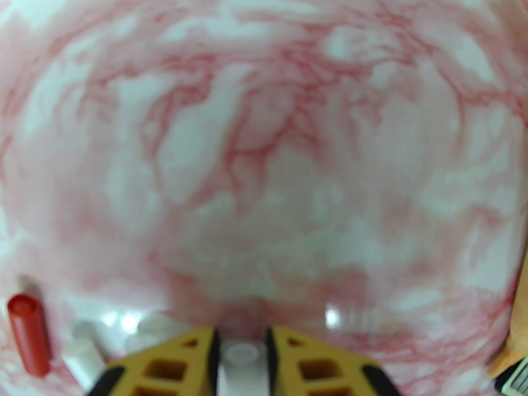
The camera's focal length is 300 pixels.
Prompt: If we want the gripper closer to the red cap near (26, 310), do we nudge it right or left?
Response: Left

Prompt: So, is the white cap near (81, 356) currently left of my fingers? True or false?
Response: True

